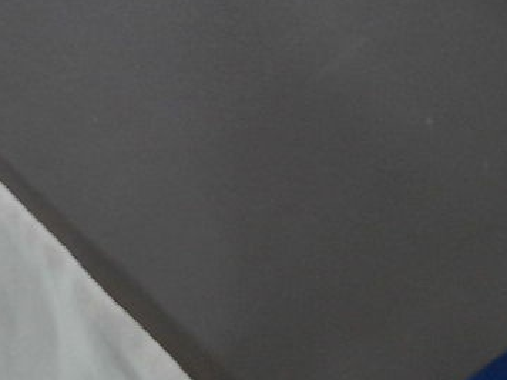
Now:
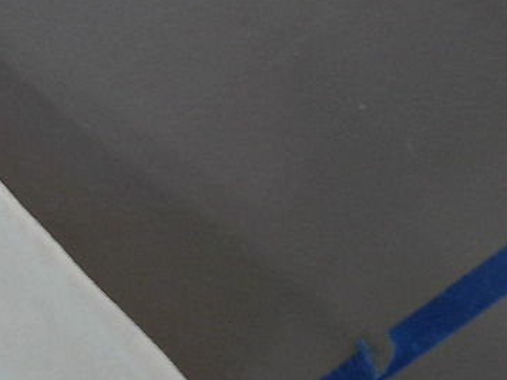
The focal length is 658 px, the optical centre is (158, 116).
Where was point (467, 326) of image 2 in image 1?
out of view
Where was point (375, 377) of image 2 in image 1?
out of view
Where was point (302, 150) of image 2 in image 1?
[362, 170]
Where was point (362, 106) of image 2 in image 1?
[430, 120]
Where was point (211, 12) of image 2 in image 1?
[256, 13]
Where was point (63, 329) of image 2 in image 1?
[84, 378]
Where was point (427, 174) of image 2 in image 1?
out of view
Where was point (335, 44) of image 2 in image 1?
[398, 50]
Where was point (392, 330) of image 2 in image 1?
out of view
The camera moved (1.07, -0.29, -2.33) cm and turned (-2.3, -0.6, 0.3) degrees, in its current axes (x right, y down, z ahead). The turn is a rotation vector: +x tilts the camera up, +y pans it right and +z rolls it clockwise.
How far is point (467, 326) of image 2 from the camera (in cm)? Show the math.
Match in image 1: out of view, so can't triangulate
Estimated depth ~ 17.4 cm
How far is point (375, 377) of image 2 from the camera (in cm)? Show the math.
Match in image 1: out of view, so can't triangulate
Estimated depth ~ 17.7 cm
